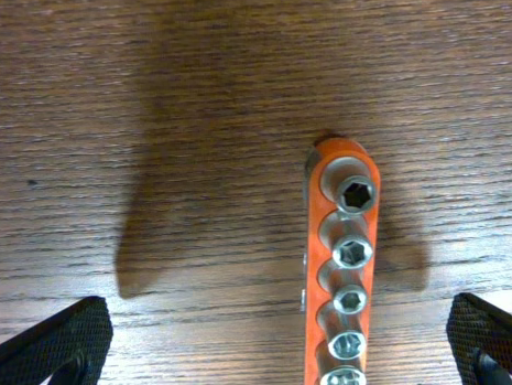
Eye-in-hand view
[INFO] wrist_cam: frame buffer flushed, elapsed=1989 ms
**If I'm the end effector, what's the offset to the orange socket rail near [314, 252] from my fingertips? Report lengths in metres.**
right by 0.009; up by 0.020; back by 0.000

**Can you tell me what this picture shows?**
An orange strip holding a row of silver metal pieces with hex-shaped openings lies on a brown wood-grain surface, with dark gripper tips at the lower corners.

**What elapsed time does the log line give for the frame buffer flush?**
The log line gives an elapsed time of 1989 ms.

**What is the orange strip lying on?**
A brown wood-grain surface.

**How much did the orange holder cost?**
The photo can't show what the orange holder cost.

